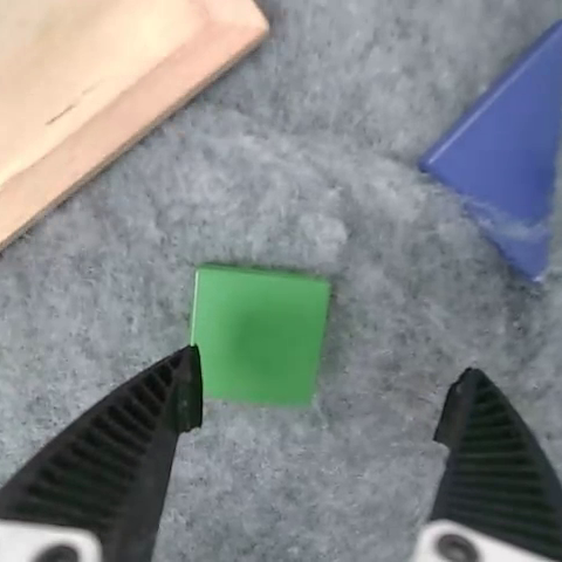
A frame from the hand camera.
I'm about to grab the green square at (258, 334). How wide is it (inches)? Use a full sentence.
From the image, the width of the green square at (258, 334) is estimated at 1.4 inches.
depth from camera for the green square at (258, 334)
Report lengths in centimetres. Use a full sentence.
The green square at (258, 334) has a depth from the camera of 14.3 centimetres.
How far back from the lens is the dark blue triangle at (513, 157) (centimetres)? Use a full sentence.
The range from the camera to the dark blue triangle at (513, 157) is 13.5 centimetres.
